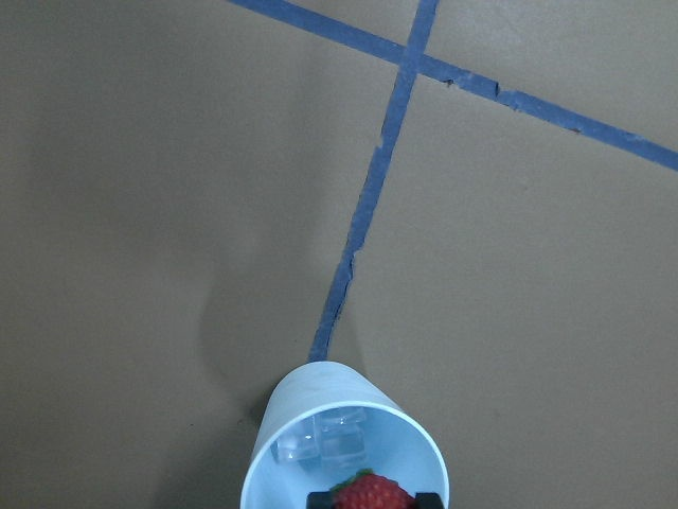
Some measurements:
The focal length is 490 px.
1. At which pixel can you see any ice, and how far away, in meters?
<324, 439>, 0.257 meters
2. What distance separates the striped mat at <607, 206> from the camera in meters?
I don't see the striped mat anywhere in the frame.
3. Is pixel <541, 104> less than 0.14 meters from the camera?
No.
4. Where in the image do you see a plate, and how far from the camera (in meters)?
I don't see a plate.
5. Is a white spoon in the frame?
No.
